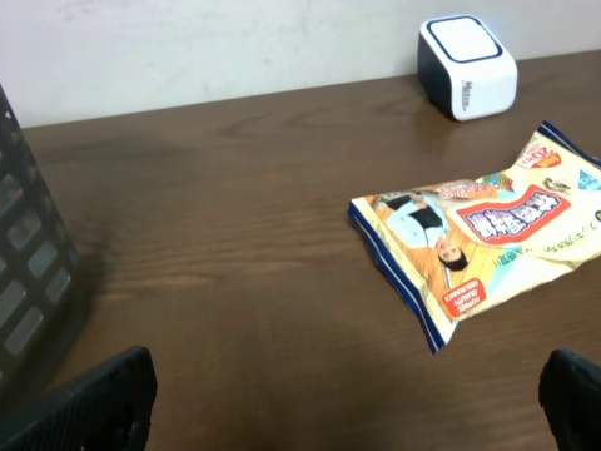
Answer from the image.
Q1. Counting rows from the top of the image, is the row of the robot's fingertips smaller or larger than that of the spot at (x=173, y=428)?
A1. Smaller.

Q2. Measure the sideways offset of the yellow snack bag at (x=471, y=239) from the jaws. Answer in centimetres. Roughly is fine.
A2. Right by 9 cm.

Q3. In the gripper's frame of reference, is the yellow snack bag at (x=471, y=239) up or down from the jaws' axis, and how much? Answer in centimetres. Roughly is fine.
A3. Down by 6 cm.

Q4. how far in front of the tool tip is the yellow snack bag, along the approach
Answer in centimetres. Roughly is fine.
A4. Roughly 18 cm.

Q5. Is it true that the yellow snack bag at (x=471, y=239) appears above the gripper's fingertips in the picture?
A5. Yes.

